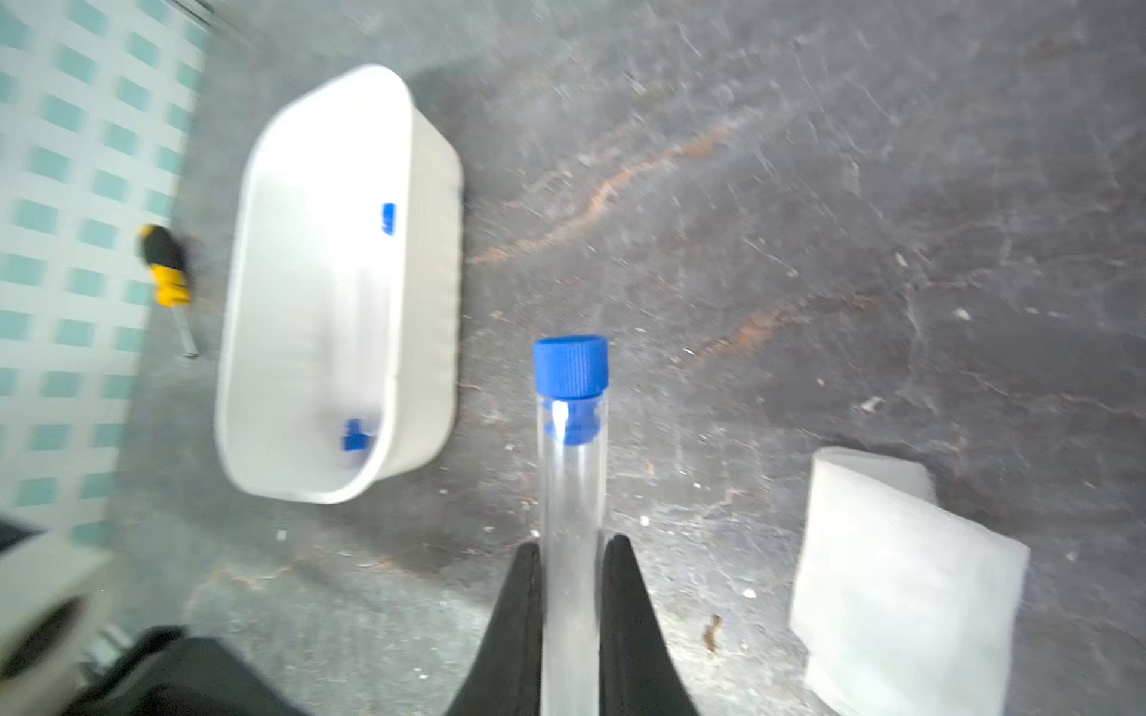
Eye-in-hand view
**To put the soft wipe cloth at (909, 580) dead centre, is aiming the camera a bit more to the right the correct fix?**
yes

**If an object at the centre and the soft wipe cloth at (909, 580) were listed from right to left, would the soft wipe cloth at (909, 580) be listed before or after the centre object?**
before

